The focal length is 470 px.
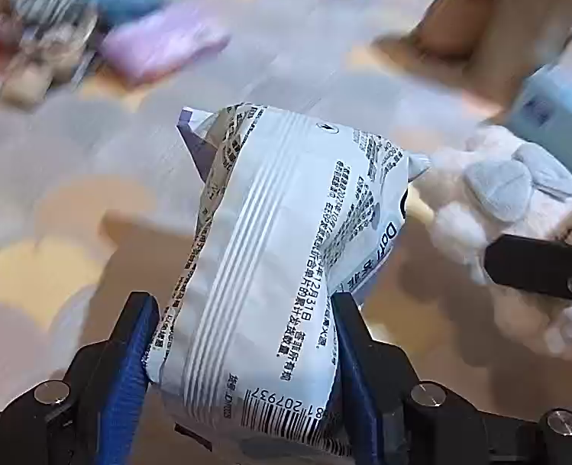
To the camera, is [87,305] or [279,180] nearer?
[279,180]

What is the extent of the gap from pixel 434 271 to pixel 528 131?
6.11 inches

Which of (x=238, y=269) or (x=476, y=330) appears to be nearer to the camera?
(x=238, y=269)

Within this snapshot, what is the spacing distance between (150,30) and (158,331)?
22.7 cm

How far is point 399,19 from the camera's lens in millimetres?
400

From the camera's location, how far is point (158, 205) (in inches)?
8.25

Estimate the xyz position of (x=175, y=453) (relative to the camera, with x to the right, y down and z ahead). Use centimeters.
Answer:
(-3.5, 7.6, 14.3)

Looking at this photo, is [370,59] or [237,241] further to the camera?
[370,59]

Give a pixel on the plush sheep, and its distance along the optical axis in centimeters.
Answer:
(495, 193), 15.7 centimeters

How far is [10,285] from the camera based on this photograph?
166 mm

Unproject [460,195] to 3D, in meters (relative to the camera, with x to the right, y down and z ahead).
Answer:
(0.065, -0.013, 0.167)

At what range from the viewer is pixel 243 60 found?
0.301m

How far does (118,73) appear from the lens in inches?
10.51

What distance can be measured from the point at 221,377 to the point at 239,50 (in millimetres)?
273

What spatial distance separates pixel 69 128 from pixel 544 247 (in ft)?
0.756

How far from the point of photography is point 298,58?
1.040 feet

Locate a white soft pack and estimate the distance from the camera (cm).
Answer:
(281, 254), 9.6 cm

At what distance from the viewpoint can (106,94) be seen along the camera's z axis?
0.254 metres

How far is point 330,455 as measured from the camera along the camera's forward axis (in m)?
0.091
